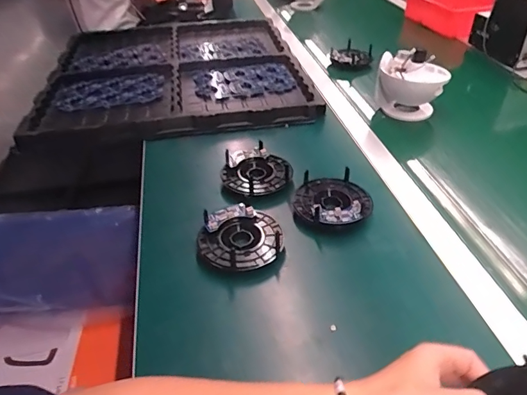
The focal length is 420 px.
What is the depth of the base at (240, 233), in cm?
50.2
